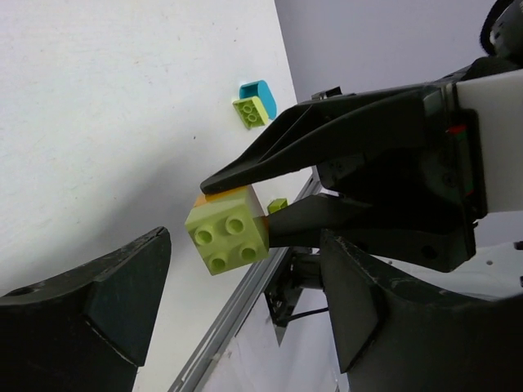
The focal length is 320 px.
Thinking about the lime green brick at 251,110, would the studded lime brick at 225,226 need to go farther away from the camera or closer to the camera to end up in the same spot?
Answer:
Farther
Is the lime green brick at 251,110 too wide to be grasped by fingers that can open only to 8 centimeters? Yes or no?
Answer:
No
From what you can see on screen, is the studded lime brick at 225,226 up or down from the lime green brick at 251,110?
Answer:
Down
